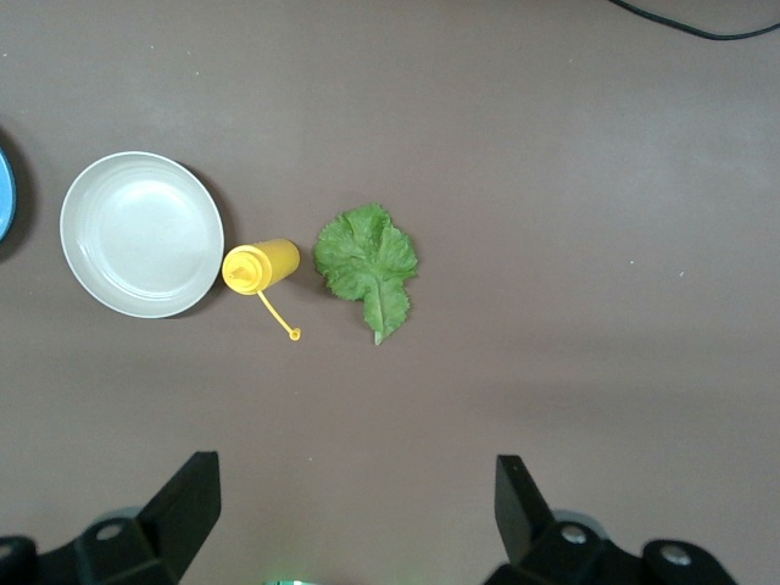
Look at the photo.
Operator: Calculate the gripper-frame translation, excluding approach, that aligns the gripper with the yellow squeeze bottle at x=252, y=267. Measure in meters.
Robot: Left: 0.116 m, up: 0.053 m.
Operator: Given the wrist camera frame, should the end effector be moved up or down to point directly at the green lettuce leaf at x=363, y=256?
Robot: Up.
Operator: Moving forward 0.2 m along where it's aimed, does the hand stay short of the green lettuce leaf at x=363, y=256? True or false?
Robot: True.
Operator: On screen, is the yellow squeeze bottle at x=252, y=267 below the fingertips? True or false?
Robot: False.
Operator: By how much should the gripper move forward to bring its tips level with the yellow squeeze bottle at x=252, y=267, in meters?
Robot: 0.280 m.
